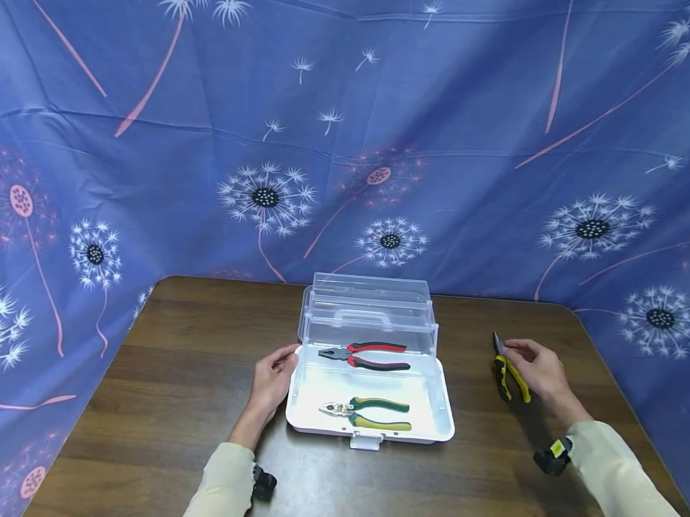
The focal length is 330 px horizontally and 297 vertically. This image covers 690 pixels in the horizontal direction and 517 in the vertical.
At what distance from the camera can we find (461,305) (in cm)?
88.1

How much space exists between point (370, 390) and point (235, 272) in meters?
0.420

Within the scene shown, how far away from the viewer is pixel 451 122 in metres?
0.496

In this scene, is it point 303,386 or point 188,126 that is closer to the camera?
point 188,126

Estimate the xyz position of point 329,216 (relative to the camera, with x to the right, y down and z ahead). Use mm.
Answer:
(-30, -88, 633)

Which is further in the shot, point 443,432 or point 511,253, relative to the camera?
point 511,253

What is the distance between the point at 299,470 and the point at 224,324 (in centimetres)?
33.9

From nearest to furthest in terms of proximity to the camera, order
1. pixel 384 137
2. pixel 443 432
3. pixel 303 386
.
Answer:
pixel 384 137 → pixel 443 432 → pixel 303 386

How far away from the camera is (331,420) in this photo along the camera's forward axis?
1.889 ft

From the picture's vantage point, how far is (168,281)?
2.673 ft

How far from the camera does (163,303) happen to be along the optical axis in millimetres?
746

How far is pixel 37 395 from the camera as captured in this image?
1.401 feet

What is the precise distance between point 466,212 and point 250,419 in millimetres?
541

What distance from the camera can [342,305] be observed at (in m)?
0.749

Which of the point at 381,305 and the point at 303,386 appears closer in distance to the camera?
the point at 303,386

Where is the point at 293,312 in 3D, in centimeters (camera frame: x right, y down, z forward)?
(-12.1, 14.0, 76.6)

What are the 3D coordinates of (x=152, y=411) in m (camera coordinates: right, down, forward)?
(-0.347, 0.305, 0.571)

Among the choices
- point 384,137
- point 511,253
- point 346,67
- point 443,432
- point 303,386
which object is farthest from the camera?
point 511,253

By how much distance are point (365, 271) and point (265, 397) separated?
0.385 m

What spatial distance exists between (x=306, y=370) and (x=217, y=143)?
491 mm

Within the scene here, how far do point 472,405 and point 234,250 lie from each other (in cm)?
59.1

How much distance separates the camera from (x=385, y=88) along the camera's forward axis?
45.5 cm

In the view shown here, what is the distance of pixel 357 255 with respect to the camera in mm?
746
